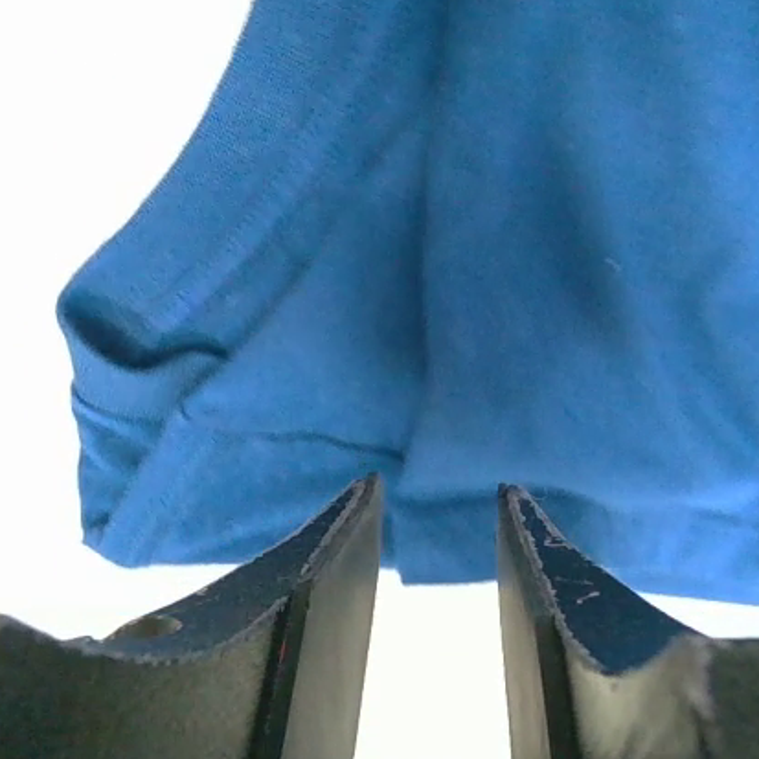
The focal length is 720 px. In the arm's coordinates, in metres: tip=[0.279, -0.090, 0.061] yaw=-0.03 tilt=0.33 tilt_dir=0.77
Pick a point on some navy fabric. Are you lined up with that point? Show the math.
Navy fabric: at (666, 249)
Going straight down, the gripper lands at: (404, 376)
Error right in the picture ≈ 0.065 m
Error up in the picture ≈ 0.030 m
Picture right, in the arm's axes = (cos(yaw), sin(yaw)) = (cos(-0.03), sin(-0.03)) = (1.000, -0.030)
Picture up, in the arm's axes = (-sin(yaw), cos(yaw)) = (0.030, 1.000)
Move = error right × picture right + error up × picture up = 0.065 × (1.000, -0.030) + 0.030 × (0.030, 1.000) = (0.066, 0.028) m
New position = tip + move = (0.279, -0.090) + (0.066, 0.028) = (0.345, -0.062) m
Length of the move = √(0.066² + 0.028²) = 0.072 m
Lined up (within 0.02 m)? 0.072 ≥ 0.02, so no
